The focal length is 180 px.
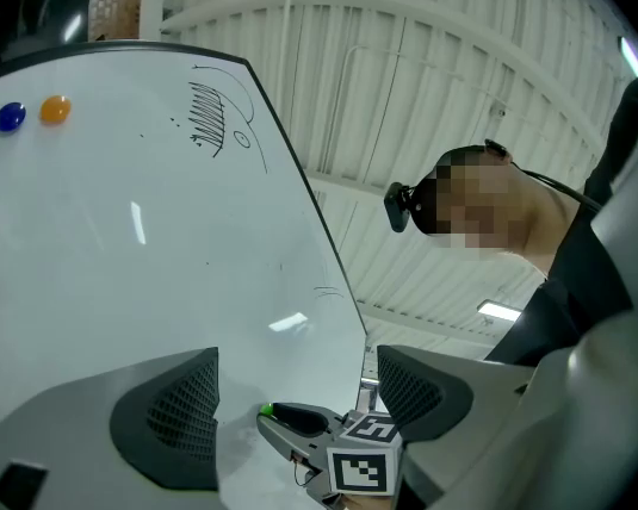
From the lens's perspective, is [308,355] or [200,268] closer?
[200,268]

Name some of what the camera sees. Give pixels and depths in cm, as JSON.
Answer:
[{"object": "green magnet", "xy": [267, 410], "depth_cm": 20.6}]

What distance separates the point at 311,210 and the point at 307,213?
38 mm

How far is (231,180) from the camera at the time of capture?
0.23 meters

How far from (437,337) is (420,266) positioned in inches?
69.82

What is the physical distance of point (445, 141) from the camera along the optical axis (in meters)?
1.15

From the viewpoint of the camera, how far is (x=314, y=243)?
0.45 metres

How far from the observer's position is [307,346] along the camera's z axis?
1.150ft

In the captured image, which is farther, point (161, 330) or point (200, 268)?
point (200, 268)

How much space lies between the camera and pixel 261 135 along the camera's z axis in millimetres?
307

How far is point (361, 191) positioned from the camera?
1463 millimetres

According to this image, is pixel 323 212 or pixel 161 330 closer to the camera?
pixel 161 330

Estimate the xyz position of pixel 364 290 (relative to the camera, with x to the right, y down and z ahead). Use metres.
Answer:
(0.646, 0.496, 2.502)

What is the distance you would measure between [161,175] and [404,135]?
1607 millimetres

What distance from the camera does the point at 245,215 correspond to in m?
0.25

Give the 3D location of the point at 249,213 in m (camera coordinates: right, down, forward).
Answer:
(-0.104, -0.063, 0.256)

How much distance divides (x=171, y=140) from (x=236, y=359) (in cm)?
27.5

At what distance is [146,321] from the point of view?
0.11 m
